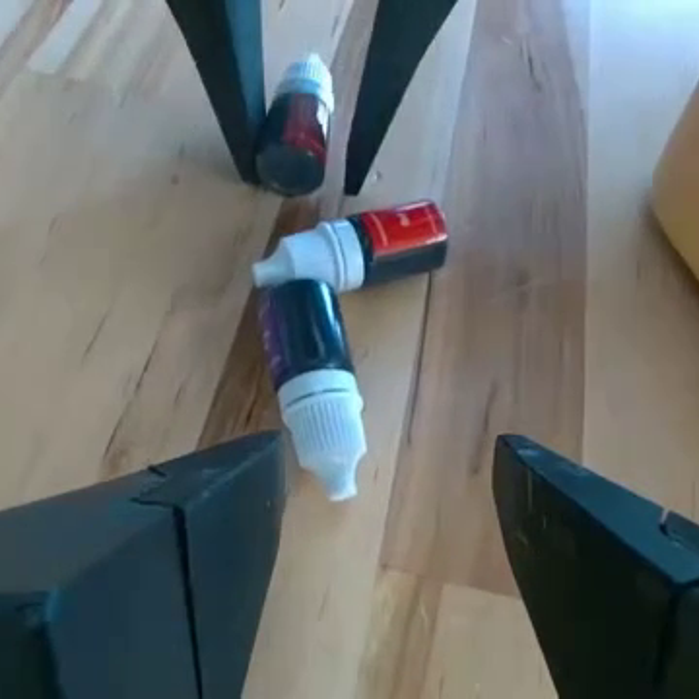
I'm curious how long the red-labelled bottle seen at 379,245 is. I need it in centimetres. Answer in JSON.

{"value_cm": 4.9}

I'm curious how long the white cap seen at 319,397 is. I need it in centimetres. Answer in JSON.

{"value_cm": 2.8}

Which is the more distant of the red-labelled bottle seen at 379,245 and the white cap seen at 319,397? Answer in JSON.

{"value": "red-labelled bottle"}

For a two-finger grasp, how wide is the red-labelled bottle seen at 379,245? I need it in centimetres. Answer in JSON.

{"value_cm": 1.7}

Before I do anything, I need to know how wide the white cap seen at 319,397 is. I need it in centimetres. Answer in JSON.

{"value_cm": 1.5}

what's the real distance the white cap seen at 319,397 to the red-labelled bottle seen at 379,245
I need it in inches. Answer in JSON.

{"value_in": 1.7}

